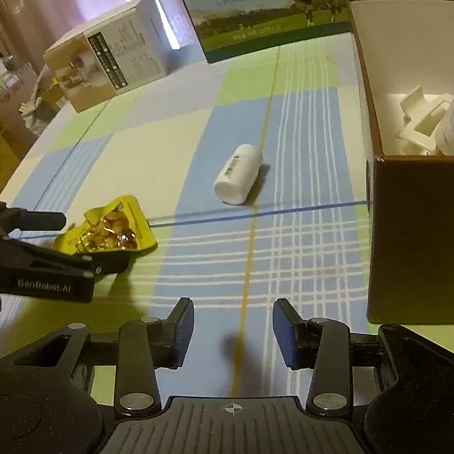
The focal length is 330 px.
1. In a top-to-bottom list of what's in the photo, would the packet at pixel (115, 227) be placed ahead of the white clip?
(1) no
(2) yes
(1)
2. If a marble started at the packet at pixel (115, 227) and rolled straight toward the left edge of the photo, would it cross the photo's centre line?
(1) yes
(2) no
(2)
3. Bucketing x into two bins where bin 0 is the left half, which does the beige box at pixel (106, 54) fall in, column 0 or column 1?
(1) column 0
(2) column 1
(1)
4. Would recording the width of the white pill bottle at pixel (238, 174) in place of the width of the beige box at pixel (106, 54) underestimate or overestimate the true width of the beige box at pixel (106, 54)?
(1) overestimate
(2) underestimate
(2)
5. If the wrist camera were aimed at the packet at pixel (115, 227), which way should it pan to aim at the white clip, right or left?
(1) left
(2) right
(2)
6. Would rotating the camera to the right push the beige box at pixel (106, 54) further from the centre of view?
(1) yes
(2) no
(1)
